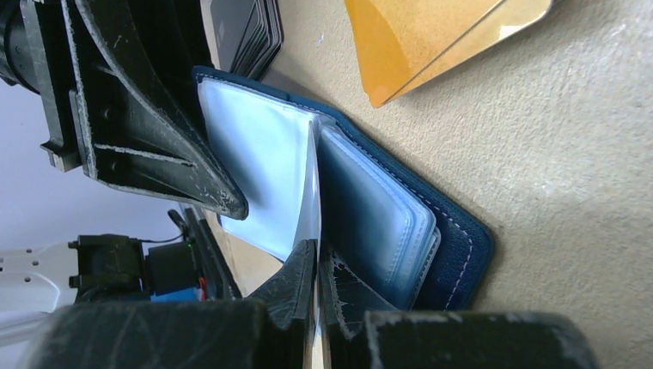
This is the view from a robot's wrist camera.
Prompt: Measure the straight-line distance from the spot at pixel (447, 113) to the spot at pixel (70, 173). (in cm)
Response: 72 centimetres.

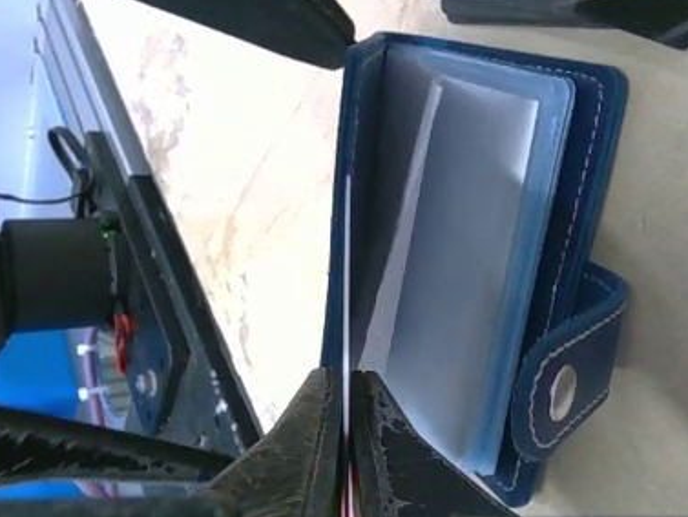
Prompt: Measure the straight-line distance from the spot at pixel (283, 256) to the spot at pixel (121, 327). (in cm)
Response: 17 centimetres.

